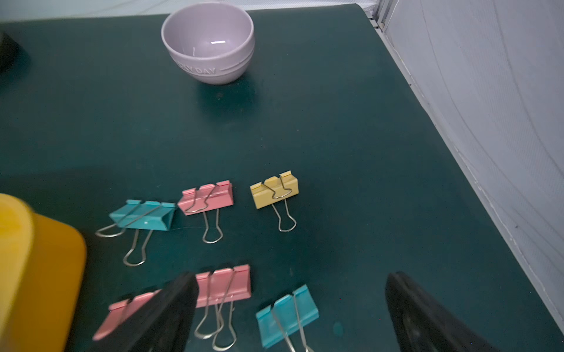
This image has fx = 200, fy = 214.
Estimate how far from the lens the spot at pixel <249, 202> is.
=> 232mm
Is the spot at pixel <151, 136> set back farther from the camera than the spot at pixel <71, 231>? Answer yes or no.
=> Yes
I need to know: is the spot at pixel <382, 321> nearer the camera than the spot at pixel <416, 184> is? Answer yes or no.
=> Yes
So how far away from us is the spot at pixel <55, 126> in this picture?
=> 257mm
Quick one: depth of the spot at pixel <494, 192>?
=> 265mm
